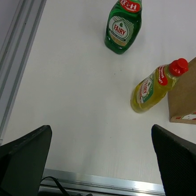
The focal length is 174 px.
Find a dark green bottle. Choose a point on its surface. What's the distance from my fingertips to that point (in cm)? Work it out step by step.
Where the fingertips would meet: pixel (99, 129), depth ≈ 14.9 cm
Dark green bottle: pixel (123, 26), depth ≈ 44.2 cm
Forward = object depth - fingertip depth = 44.2 - 14.9 = 29.3 cm
Right of the fingertips ≈ 6.1 cm
Down from the fingertips ≈ -22.4 cm
Total distance = √(forward² + right² + down²) = √(29.3² + 6.1² + (-22.4)²) = 37.4 cm
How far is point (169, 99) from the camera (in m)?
0.505
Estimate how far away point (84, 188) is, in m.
0.413
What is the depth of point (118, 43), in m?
0.493
